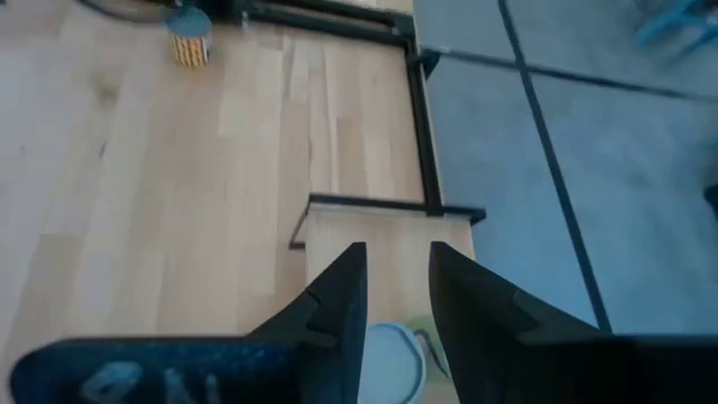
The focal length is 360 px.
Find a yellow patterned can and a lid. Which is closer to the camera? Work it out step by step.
Yellow patterned can: at (191, 24), depth ≈ 55.5 cm
Lid: at (393, 365), depth ≈ 27.4 cm
Comparison: 27.4 < 55.5
Closer: lid
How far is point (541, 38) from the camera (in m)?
2.41
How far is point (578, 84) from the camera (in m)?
2.32
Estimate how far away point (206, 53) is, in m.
0.59
